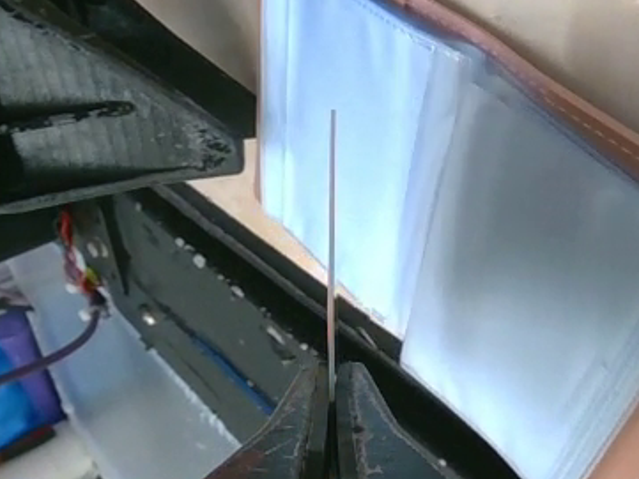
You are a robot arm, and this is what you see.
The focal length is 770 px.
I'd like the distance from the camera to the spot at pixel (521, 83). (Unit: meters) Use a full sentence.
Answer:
In this image, the depth of the spot at pixel (521, 83) is roughly 0.160 m.
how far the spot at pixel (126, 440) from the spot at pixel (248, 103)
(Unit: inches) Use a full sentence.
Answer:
The distance from the spot at pixel (126, 440) to the spot at pixel (248, 103) is 21.1 in.
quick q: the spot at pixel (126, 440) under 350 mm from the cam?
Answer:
no
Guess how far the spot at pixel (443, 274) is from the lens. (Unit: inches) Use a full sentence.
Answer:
The spot at pixel (443, 274) appears at a camera distance of 7.7 in.
